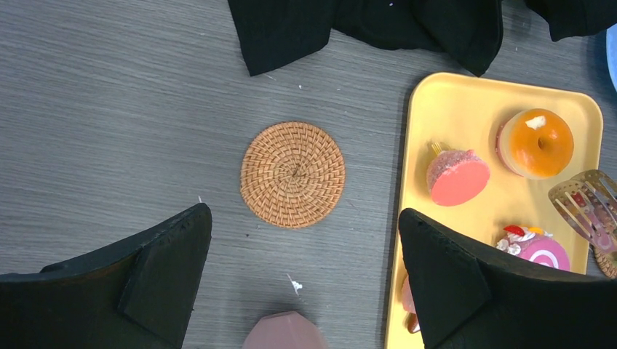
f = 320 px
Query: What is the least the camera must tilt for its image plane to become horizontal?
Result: 9°
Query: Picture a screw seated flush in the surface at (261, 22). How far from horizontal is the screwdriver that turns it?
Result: 60°
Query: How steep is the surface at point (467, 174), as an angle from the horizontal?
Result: 31°
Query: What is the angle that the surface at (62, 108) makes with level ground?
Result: 0°
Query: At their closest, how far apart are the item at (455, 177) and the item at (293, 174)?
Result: 7.2 centimeters
